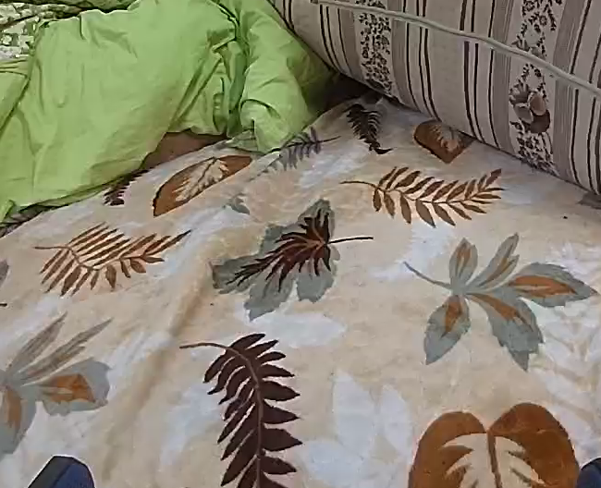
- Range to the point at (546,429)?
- 11.8 inches or so.
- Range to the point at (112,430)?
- 13.3 inches or so.
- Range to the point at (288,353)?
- 15.2 inches or so.
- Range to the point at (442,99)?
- 27.1 inches or so.
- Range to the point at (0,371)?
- 16.0 inches or so.
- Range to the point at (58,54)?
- 29.4 inches or so.
